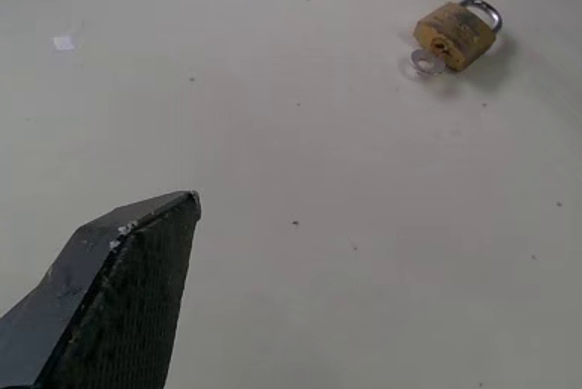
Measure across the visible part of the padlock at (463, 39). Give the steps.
Physical size ≈ 2.5 cm
Opposite edges: (441, 6), (476, 59)
Apparent size = sqrt((476 - 441)^2 + (59 - 6)^2) = 64 px
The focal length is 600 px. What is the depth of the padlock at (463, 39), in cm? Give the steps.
Distance from the camera = focal length * physical size / apparent size = 600 * 2.5 / 64 = 23.4 cm
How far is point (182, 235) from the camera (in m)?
0.094
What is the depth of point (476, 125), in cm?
20.6
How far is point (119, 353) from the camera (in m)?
0.069
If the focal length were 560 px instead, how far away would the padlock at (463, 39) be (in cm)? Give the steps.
Distance from the camera = focal length * physical size / apparent size = 560 * 2.5 / 64 = 21.9 cm
